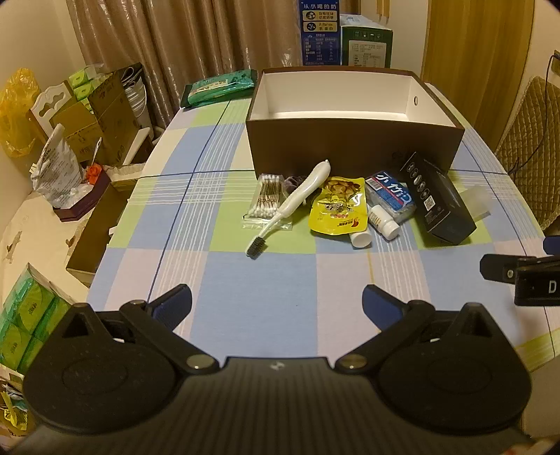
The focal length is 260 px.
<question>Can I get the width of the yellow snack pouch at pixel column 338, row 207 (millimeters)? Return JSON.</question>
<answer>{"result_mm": 77}</answer>
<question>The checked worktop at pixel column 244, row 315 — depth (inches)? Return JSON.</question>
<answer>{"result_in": 11.6}</answer>
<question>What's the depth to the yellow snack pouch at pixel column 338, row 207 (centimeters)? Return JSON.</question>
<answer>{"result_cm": 34.8}</answer>
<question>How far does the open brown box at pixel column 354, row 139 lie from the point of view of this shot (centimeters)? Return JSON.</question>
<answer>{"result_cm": 35.3}</answer>
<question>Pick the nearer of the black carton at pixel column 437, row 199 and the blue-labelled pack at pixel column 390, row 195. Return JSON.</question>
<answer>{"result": "black carton"}</answer>
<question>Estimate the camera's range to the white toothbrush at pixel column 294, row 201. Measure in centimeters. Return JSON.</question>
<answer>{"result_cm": 35.4}</answer>
